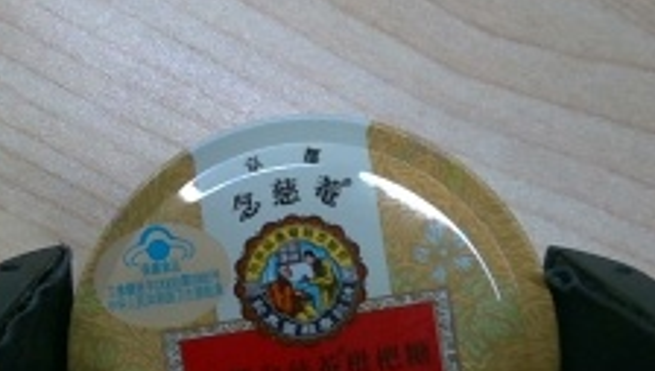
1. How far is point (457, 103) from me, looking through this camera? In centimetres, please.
I'd say 12.0 centimetres.
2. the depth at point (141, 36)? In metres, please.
0.114 metres, roughly.
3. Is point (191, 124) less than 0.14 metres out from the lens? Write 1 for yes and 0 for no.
1
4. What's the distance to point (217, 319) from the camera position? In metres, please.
The depth is 0.074 metres.
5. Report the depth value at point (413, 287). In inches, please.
Around 3.0 inches.
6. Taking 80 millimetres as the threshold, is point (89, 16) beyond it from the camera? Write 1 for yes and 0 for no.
1
